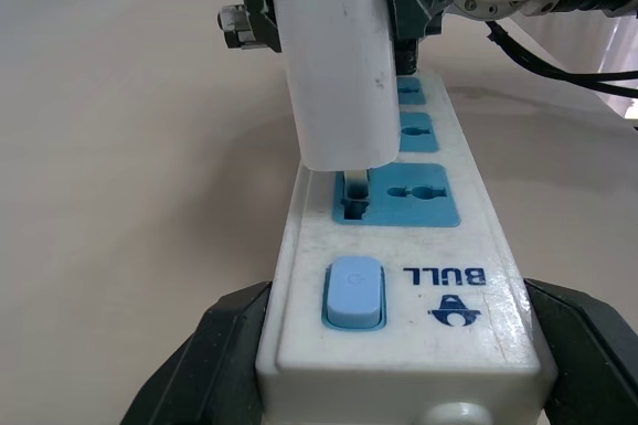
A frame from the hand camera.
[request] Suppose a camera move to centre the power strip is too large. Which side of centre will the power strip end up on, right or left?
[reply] Left.
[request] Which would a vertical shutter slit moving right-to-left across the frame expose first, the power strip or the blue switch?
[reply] The power strip.
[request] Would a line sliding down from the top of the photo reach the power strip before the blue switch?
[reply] No.
